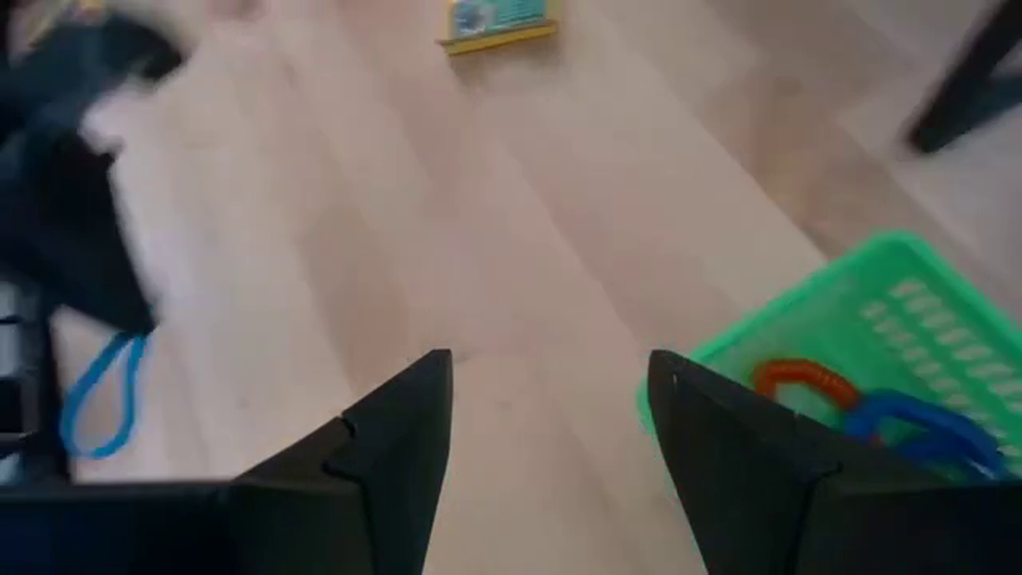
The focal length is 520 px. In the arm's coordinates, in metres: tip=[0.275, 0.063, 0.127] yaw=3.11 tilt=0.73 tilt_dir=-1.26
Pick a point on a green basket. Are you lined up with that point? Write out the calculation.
Green basket: pixel (863, 344)
Going straight down, the gripper lands at: (622, 420)
Gap right in the image ≈ 0.103 m
Gap up in the image ≈ 0.029 m
Image right, in the arm's axes = (cos(yaw), sin(yaw)) = (cos(3.11), sin(3.11)) = (-1.000, 0.032)
Image up, in the arm's axes = (-sin(yaw), cos(yaw)) = (-0.032, -1.000)
Move = gap right · image right + gap up · image up = 0.103 · (-1.000, 0.032) + 0.029 · (-0.032, -1.000) = (-0.104, -0.026) m
New position = tip + move = (0.275, 0.063) + (-0.104, -0.026) = (0.171, 0.037) m
Length of the move = √((-0.104)² + (-0.026)²) = 0.107 m
Lined up (within 0.02 m)? 0.107 ≥ 0.02, so no
